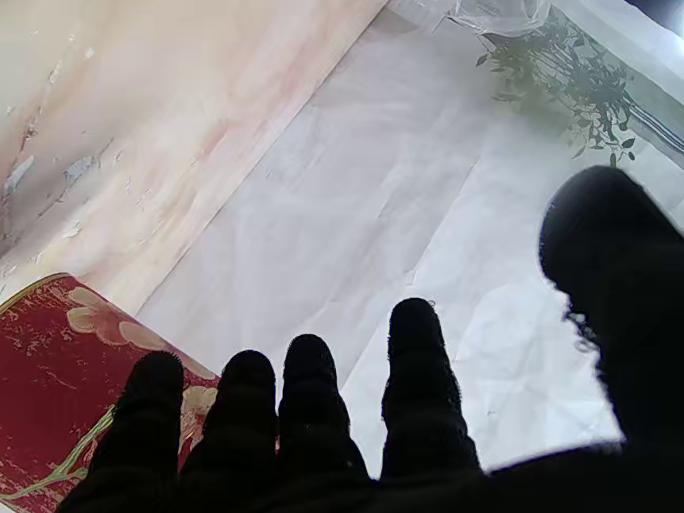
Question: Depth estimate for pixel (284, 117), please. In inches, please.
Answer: Approx. 21.3 inches

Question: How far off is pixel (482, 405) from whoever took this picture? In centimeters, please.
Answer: Approx. 53.8 centimeters

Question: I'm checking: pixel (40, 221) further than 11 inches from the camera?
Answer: No

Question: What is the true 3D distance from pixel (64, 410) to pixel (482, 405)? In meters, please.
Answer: Approx. 0.480 meters

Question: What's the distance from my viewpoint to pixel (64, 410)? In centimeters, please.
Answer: Approx. 15.9 centimeters

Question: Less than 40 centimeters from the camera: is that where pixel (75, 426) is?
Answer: Yes

